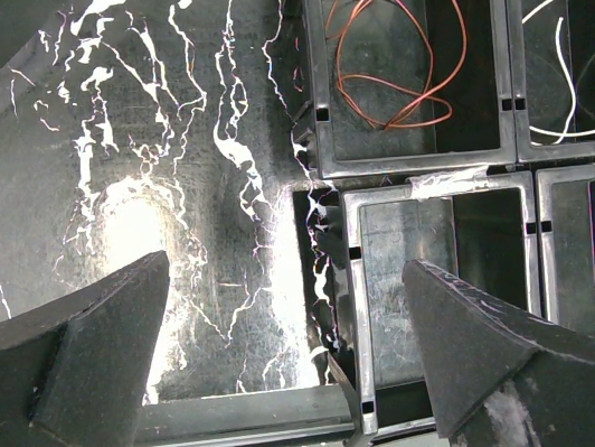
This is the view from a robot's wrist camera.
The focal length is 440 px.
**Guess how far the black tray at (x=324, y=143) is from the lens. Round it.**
24 centimeters

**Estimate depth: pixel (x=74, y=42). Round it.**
28 centimeters

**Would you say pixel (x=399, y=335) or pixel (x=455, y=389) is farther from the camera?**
Pixel (x=399, y=335)

